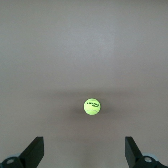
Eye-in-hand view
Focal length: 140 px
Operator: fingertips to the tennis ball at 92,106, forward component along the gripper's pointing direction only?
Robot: It's 14.4 inches.
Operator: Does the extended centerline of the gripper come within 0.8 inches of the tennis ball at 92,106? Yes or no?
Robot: No.
